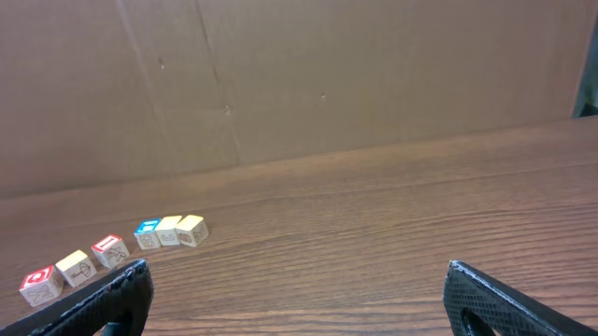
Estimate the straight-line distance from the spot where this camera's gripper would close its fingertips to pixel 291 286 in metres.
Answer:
0.25

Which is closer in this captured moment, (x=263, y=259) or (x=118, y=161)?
(x=263, y=259)

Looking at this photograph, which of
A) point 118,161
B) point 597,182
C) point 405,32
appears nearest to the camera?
point 597,182

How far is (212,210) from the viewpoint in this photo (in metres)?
0.50

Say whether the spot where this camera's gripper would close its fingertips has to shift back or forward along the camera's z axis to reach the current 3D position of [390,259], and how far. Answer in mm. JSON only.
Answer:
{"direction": "forward", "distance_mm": 244}

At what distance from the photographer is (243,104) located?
0.59m

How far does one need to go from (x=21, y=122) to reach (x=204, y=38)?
1.504ft

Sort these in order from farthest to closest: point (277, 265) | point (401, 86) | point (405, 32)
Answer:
point (401, 86)
point (405, 32)
point (277, 265)

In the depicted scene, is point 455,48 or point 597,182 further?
point 455,48

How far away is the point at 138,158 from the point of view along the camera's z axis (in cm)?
66.1

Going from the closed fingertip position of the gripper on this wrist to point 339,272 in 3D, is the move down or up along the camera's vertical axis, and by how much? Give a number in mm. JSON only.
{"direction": "down", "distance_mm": 82}

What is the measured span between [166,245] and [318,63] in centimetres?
39.3

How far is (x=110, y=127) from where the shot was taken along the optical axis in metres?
0.63

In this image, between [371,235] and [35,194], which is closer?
[371,235]

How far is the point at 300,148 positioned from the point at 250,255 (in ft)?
0.95

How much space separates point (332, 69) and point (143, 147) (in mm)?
426

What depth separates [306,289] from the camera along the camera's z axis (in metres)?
0.32

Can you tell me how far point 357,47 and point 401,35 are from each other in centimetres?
7.6

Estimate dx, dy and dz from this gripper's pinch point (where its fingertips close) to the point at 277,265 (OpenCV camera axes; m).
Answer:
(-0.022, 0.083, 0.267)

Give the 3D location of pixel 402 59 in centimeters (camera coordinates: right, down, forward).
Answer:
(18.8, -19.1, 53.6)

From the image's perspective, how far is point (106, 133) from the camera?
63.8 centimetres

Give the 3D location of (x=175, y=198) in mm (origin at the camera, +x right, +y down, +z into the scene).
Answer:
(-227, 59, 566)

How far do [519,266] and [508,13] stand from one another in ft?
1.38

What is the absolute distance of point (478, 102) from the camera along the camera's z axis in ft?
1.84

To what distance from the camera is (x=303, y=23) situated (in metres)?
0.52

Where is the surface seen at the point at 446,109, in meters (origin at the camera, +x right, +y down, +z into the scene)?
(0.284, -0.108, 0.572)

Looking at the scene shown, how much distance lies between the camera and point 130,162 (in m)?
0.67
